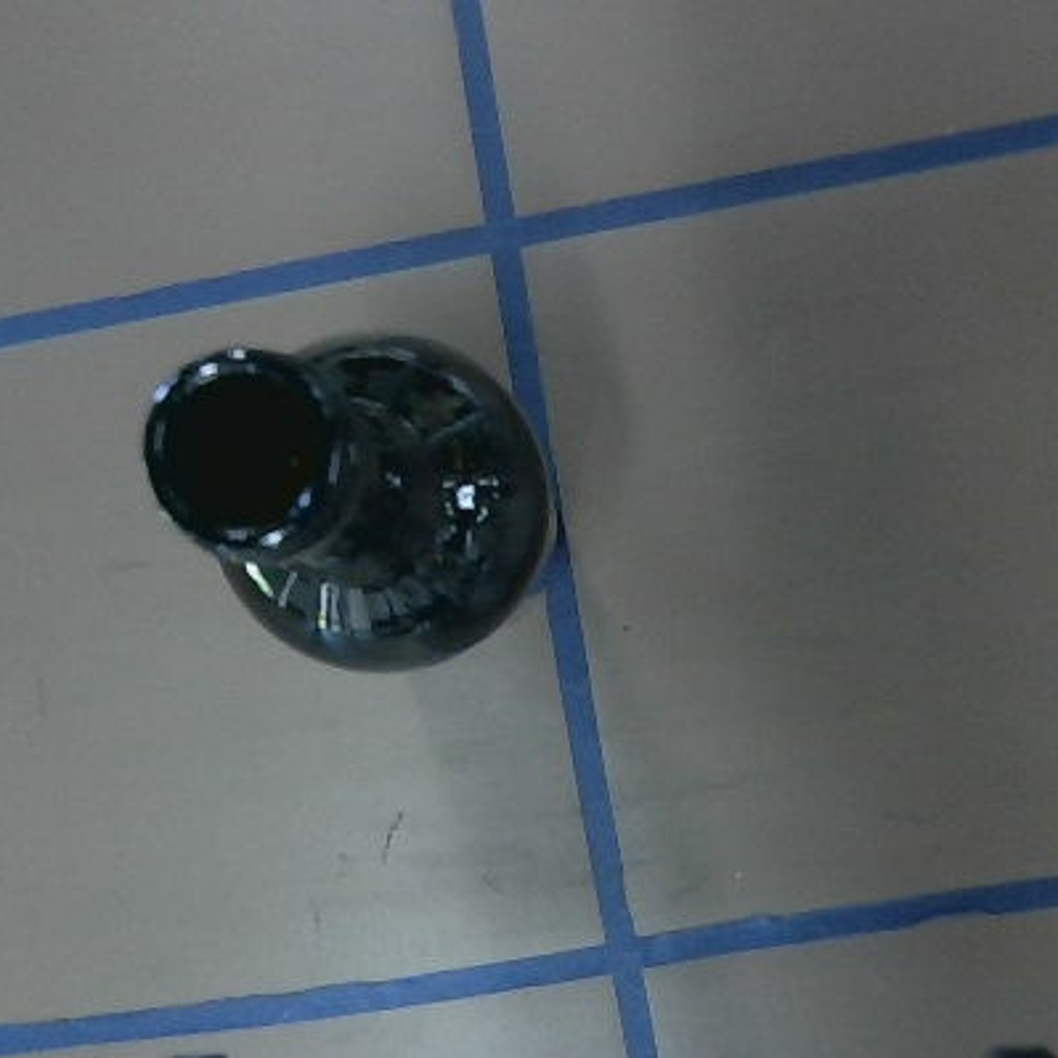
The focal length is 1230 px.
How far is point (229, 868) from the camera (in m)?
0.42
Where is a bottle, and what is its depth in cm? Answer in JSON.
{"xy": [356, 475], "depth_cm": 16.7}
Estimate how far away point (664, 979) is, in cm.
40.6
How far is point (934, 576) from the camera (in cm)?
39.7
